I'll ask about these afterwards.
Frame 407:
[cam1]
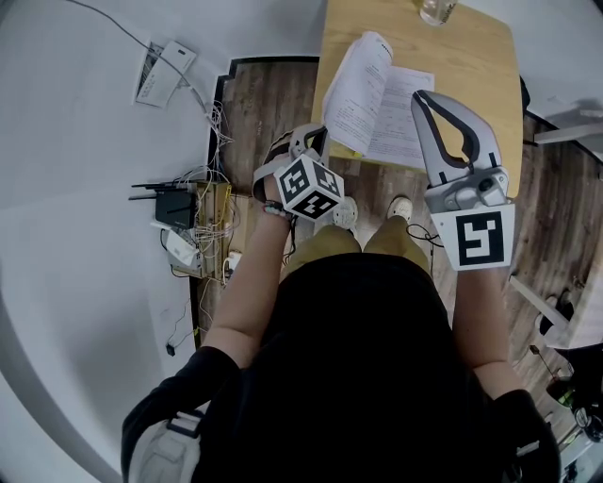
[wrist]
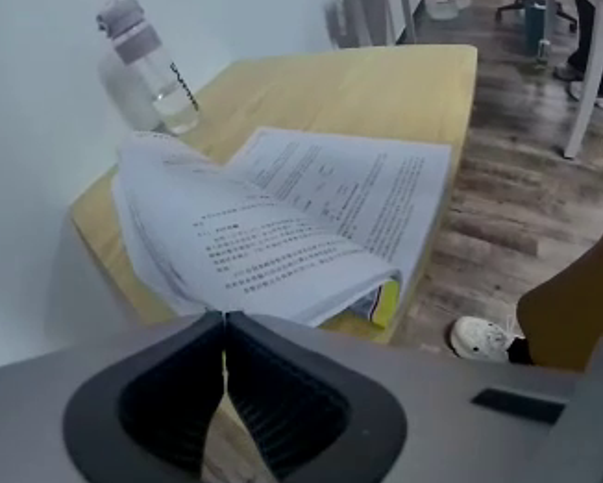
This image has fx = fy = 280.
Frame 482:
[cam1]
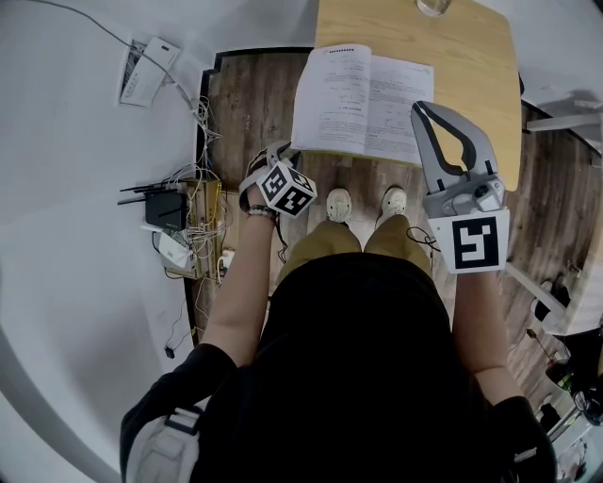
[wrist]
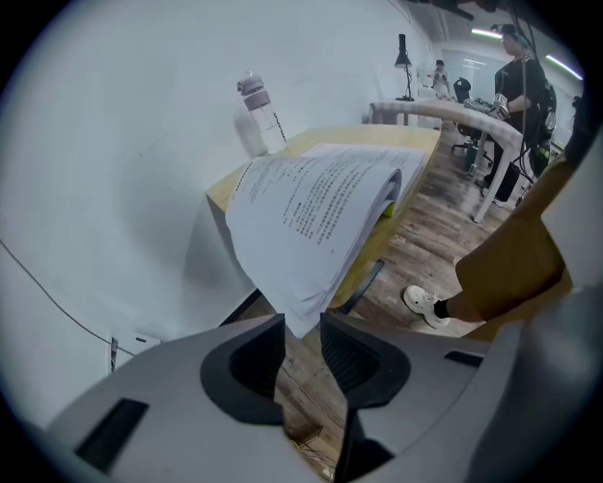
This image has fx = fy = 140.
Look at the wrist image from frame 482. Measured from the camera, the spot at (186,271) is 550 mm away.
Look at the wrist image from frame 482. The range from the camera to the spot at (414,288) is 640 mm.
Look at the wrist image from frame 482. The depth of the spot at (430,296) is 568 mm.
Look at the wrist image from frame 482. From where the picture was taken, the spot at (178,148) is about 359 mm away.
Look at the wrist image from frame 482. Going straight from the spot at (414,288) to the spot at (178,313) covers 1241 mm.
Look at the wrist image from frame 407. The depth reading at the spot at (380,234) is 251 mm.
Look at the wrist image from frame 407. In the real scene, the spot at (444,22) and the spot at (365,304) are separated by 2638 mm, point to point.
